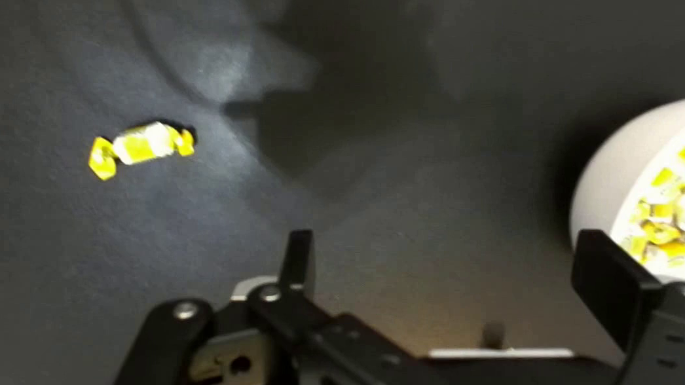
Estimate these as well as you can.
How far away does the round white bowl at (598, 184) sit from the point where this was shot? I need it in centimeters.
The round white bowl at (598, 184) sits about 24.5 centimeters away.
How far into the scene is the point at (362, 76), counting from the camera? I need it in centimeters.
Approximately 25.7 centimeters.
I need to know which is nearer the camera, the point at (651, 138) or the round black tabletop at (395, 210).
the point at (651, 138)
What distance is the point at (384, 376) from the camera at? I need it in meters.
0.081 meters from the camera.
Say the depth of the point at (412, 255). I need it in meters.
The point at (412, 255) sits about 0.296 meters away.
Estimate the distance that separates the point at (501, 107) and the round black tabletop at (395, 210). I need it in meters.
I'd say 0.085 meters.
